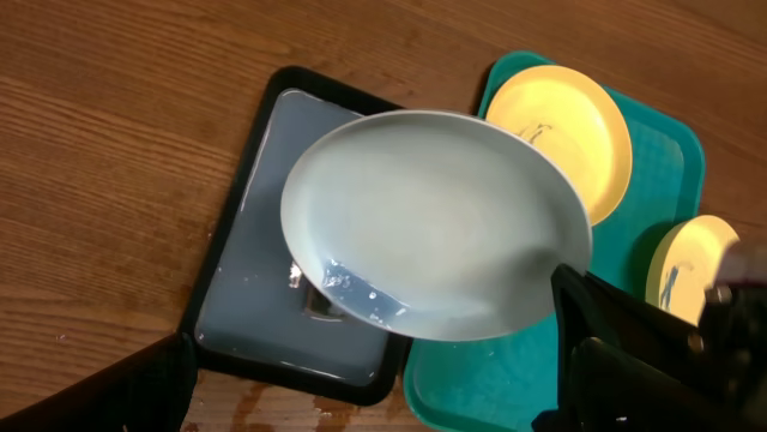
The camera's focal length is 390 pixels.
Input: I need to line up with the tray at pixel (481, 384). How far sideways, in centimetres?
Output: Right by 10.0 cm
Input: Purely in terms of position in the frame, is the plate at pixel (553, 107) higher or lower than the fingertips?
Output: Higher
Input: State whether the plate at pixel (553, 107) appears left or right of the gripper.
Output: Right
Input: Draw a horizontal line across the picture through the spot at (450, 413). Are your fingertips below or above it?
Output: Above
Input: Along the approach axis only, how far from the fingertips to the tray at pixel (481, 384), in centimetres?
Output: 21.4 cm
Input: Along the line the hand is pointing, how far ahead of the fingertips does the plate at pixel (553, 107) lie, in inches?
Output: 15.3 in
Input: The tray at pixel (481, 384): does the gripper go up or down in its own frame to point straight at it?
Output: Down
